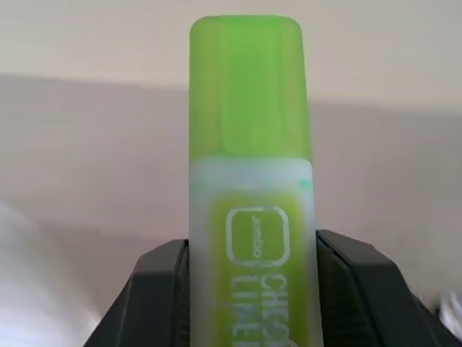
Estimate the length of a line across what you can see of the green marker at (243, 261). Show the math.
True size: about 2.2 cm
Edge pixels: (190, 261), (316, 261)
Size in pixels = 316 - 190 = 126 px
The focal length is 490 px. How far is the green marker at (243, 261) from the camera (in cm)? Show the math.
Distance from the camera = focal length * true size / size in pixels = 490 * 2.2 / 126 = 8.6 cm
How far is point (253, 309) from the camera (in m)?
0.084
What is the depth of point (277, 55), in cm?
9.9
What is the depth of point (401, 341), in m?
0.063
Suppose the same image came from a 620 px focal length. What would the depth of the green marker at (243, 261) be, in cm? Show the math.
Distance from the camera = focal length * true size / size in pixels = 620 * 2.2 / 126 = 10.8 cm
